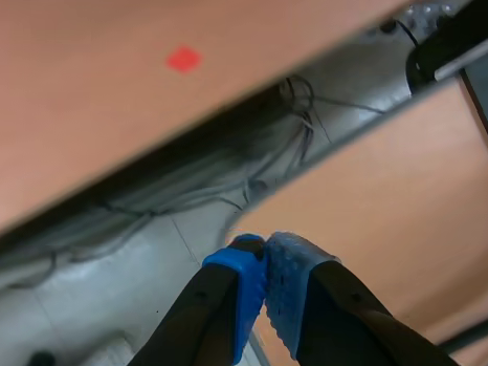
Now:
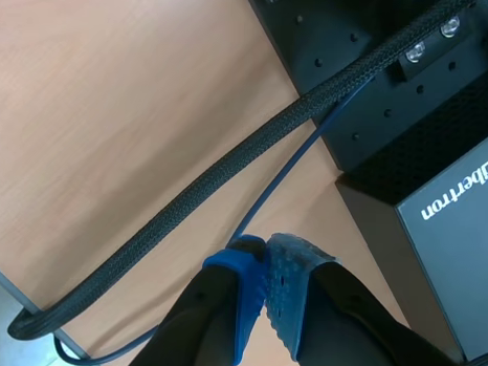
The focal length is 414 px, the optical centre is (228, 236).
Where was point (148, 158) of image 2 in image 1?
[408, 308]
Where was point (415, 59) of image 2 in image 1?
out of view
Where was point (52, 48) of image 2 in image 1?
[359, 219]
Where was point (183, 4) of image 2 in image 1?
[464, 199]
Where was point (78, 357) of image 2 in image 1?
out of view
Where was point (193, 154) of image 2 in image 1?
[446, 311]
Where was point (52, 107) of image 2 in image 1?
[347, 258]
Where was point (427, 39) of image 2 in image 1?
out of view
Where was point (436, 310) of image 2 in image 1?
out of view
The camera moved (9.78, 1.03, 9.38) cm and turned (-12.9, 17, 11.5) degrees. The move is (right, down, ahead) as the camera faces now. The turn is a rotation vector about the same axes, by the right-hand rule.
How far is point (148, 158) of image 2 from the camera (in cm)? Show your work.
Same point in image 1: (408, 308)
Lens distortion: small
Without the rotation = (408, 308) rotated by (12.9, -17, -11.5) degrees = (276, 190)
Shift in x = 276 - 148 = 128 px
Pixels from centre = 276 - 228 = 48 px
Depth = (focal length * move right - pixels from centre * move ahead) / shift = (414 * 9.78 - 48 * 9.38) / 128 = (4048.92 - 450.24) / 128 = 3598.68 / 128 = 28.1 cm
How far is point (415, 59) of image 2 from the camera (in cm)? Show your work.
Same point in image 1: out of view, so can't triangulate
Depth by eye: about 28.2 cm
